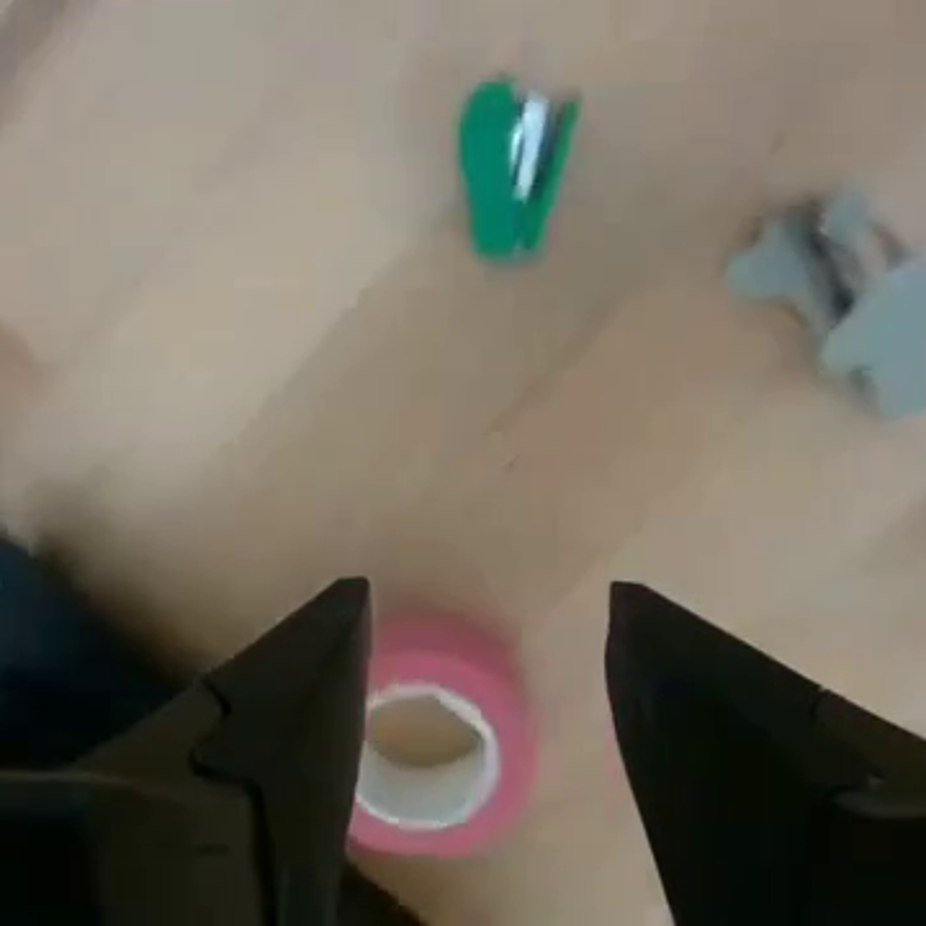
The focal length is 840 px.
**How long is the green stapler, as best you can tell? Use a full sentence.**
Measured end to end, the green stapler is approximately 37 mm.

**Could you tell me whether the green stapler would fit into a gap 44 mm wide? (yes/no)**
Yes.

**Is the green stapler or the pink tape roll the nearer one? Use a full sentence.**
Checking the green stapler against the pink tape roll, the one with less depth is the green stapler.

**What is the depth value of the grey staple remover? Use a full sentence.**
The z-distance from the camera to the grey staple remover is 204 mm.

